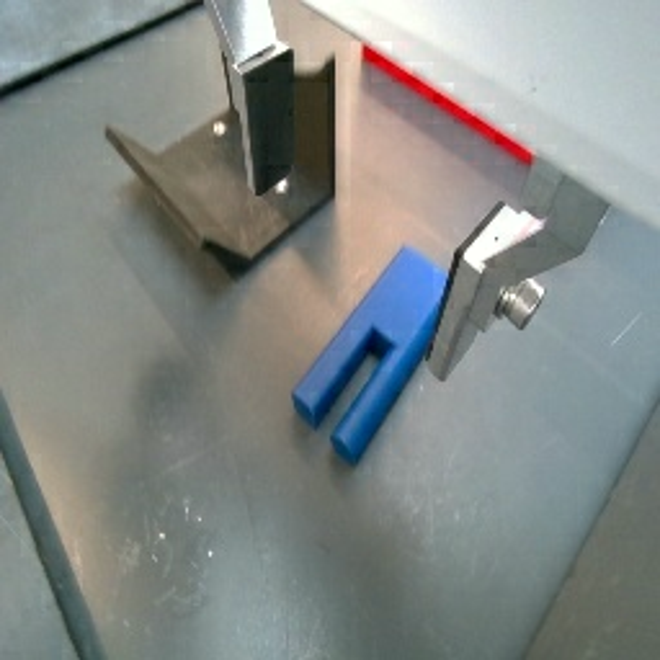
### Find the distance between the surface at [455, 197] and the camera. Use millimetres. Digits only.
286

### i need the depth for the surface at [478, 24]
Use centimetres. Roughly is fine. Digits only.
7

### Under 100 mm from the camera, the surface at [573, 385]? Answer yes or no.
no

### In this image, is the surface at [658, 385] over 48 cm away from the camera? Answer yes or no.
no

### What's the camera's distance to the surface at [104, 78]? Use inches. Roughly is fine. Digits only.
15

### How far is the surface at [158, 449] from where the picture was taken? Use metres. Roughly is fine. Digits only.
0.20

